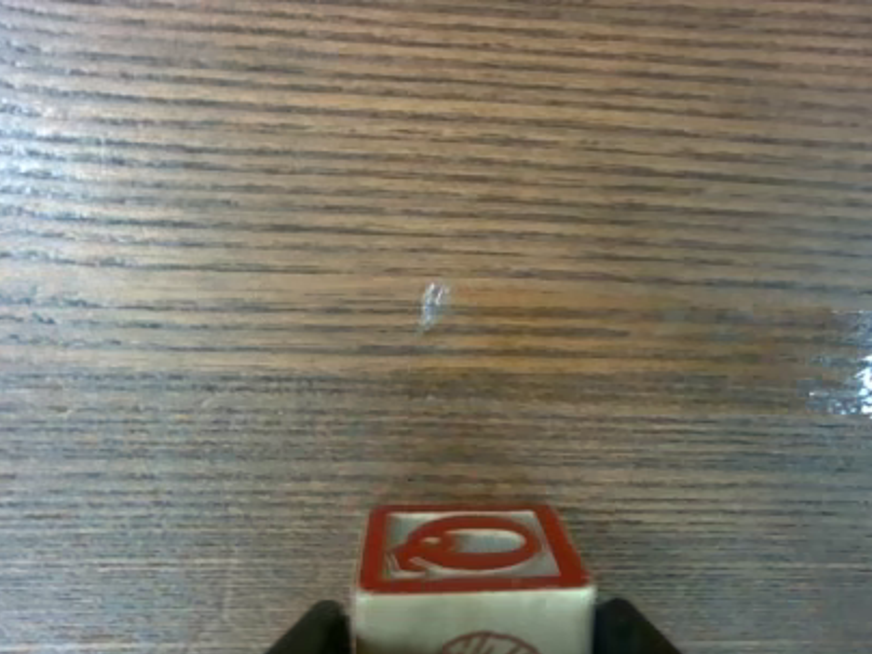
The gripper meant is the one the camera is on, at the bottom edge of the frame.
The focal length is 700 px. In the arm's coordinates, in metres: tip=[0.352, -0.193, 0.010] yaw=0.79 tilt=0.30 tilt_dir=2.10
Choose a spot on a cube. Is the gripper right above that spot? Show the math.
Cube: at (473, 583)
Where the gripper would land: (473, 637)
Gap right in the picture ≈ -0.001 m
Gap up in the picture ≈ 0.012 m
Picture right, in the arm's axes = (cos(yaw), sin(yaw)) = (cos(0.79), sin(0.79)) = (0.704, 0.710)
Picture up, in the arm's axes = (-sin(yaw), cos(yaw)) = (-0.710, 0.704)
Move = gap right · picture right + gap up · picture up = -0.001 · (0.704, 0.710) + 0.012 · (-0.710, 0.704) = (-0.009, 0.008) m
Target = tip + move = (0.352, -0.193) + (-0.009, 0.008) = (0.343, -0.185) m
Length of the move = √((-0.009)² + 0.008²) = 0.012 m
Lined up (within 0.02 m)? 0.012 < 0.02, so yes
